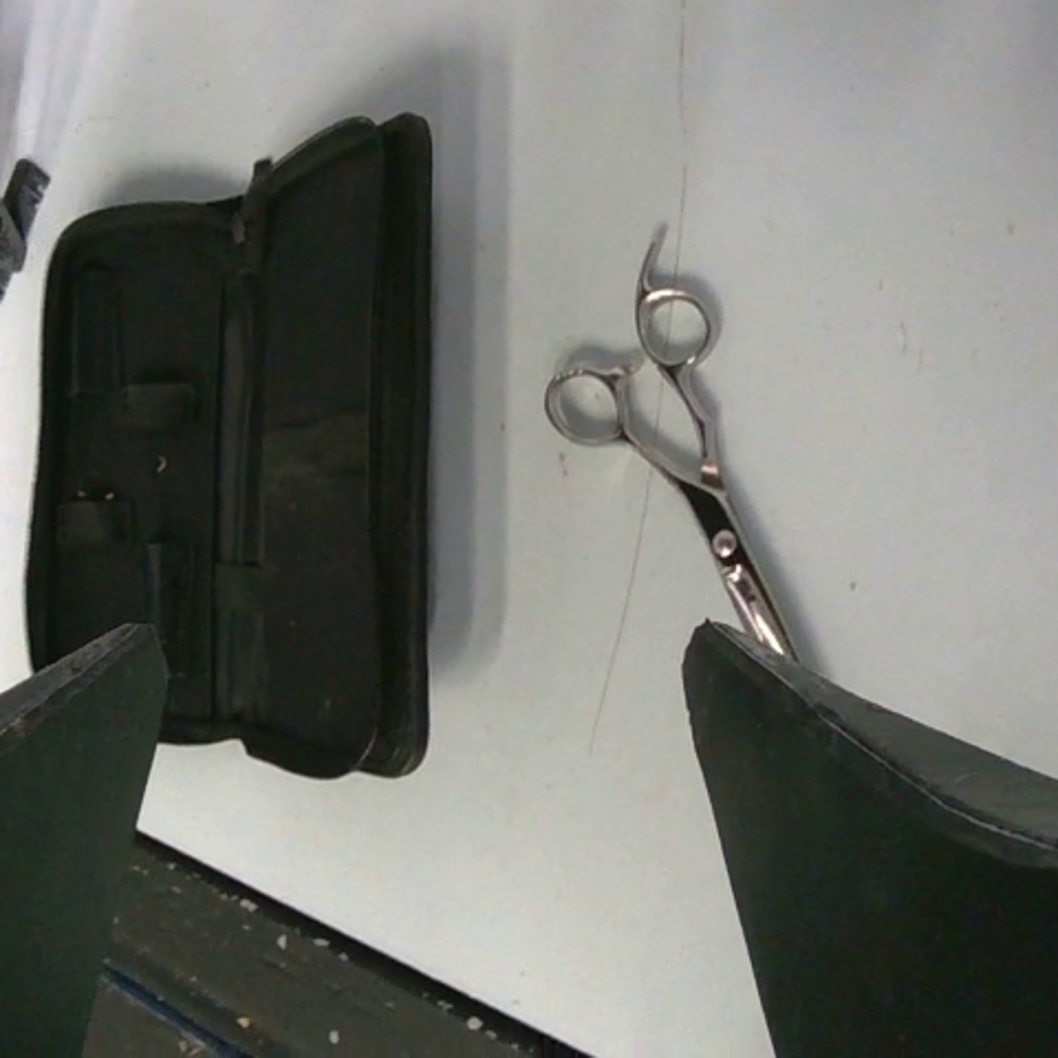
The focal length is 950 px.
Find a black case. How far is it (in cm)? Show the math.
Position in the image: (228, 527)
Endpoints: (226, 736), (231, 198)
Size in pixels = √((231 − 226)² + (736 − 198)²) = 538 px
Physical size ≈ 21.3 cm
Depth = focal length × physical size / size in pixels = 950 × 21.3 / 538 = 37.6 cm
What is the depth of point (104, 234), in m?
0.405
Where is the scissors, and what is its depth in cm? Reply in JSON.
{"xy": [675, 358], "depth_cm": 29.2}
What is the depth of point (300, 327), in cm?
34.6
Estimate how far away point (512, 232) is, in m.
0.324
